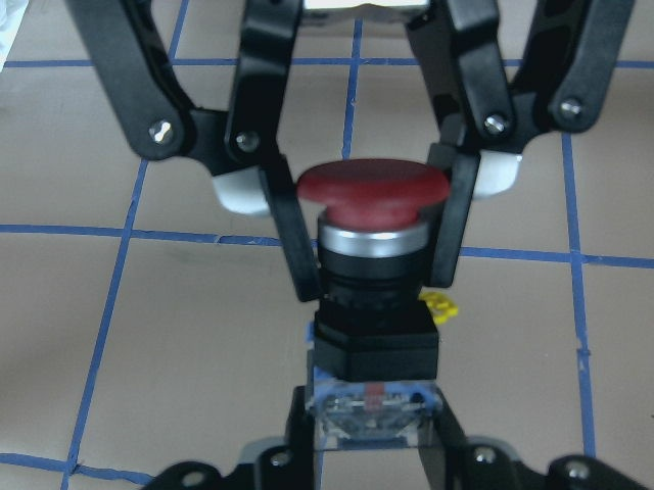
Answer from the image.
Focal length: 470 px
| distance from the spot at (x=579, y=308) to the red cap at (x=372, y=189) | 41 centimetres |
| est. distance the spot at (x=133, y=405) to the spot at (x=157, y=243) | 17 centimetres |
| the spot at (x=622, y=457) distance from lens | 41 centimetres |
